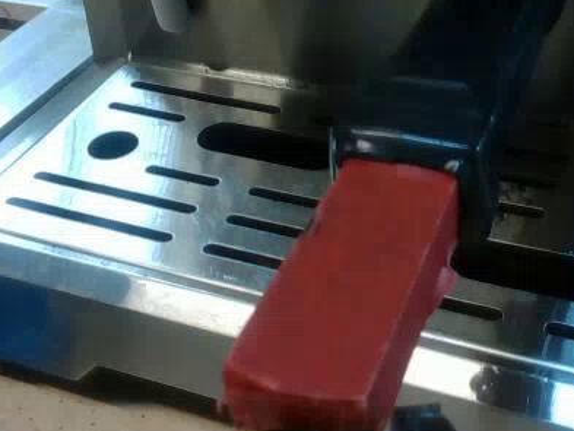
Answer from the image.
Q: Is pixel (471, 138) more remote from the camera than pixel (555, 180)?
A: no
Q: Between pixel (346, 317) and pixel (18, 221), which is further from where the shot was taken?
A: I think pixel (18, 221).
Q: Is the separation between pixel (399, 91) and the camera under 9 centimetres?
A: no
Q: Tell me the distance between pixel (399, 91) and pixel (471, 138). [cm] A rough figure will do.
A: Around 2 centimetres, point to point.
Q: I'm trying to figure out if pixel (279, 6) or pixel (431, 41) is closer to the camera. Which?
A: It looks like pixel (431, 41) is nearer.
